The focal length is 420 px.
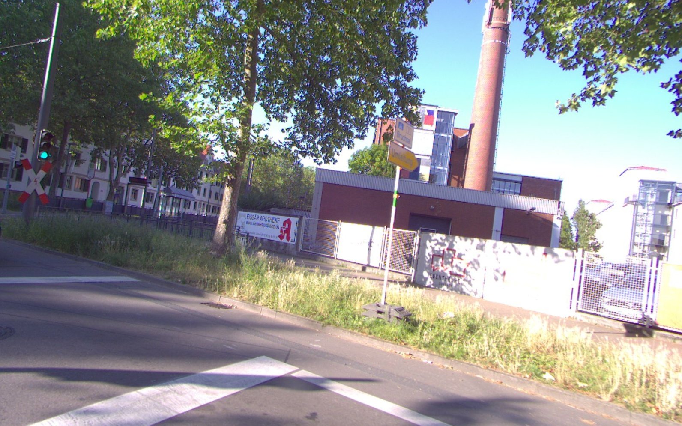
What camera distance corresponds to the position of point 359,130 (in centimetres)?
1676

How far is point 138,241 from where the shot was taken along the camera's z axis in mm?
10342

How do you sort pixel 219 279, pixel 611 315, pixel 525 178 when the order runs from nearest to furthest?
pixel 219 279, pixel 611 315, pixel 525 178

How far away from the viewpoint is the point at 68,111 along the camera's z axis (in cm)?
2468

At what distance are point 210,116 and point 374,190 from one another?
16158 mm

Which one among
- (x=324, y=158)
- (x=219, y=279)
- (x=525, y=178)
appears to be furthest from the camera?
(x=525, y=178)

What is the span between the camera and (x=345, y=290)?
8756 millimetres

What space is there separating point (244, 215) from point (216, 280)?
50.0ft

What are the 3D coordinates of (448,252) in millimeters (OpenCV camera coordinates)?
(3600, 1284, 14234)

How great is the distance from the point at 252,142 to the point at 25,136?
151 ft

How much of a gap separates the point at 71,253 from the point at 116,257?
1732mm

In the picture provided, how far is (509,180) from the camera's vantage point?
59.5 m

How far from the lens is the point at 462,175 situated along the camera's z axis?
53.1 metres

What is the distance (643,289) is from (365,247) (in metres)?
9.13

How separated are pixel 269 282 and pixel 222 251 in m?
4.01

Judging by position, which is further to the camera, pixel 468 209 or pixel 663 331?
pixel 468 209

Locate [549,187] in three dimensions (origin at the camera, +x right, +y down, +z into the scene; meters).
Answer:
(28.77, -3.32, 59.13)

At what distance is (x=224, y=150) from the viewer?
1165 centimetres

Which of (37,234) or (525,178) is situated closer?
(37,234)

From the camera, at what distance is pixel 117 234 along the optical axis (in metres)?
10.3

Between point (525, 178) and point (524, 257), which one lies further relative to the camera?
point (525, 178)

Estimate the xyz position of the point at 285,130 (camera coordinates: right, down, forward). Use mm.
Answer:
(-2288, -3321, 17632)

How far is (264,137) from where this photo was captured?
40.3 feet
